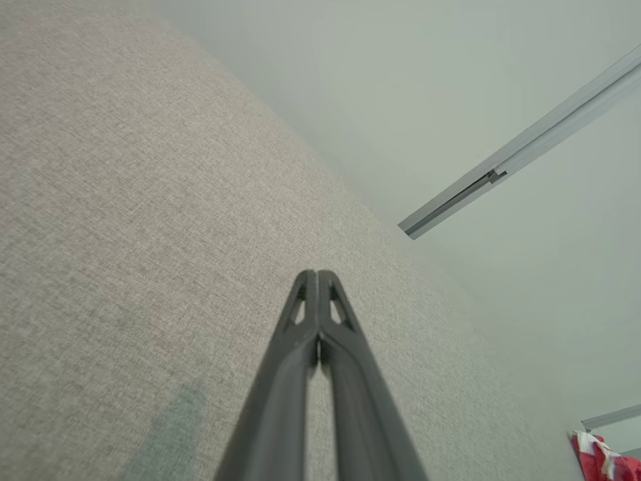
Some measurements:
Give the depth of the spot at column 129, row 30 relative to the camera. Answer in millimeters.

289

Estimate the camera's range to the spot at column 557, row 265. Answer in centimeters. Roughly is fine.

79

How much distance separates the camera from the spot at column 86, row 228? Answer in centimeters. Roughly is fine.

15

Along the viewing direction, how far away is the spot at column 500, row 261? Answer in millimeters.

811

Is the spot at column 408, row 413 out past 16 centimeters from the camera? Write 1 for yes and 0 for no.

1

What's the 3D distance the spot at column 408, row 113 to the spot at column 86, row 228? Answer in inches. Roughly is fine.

24

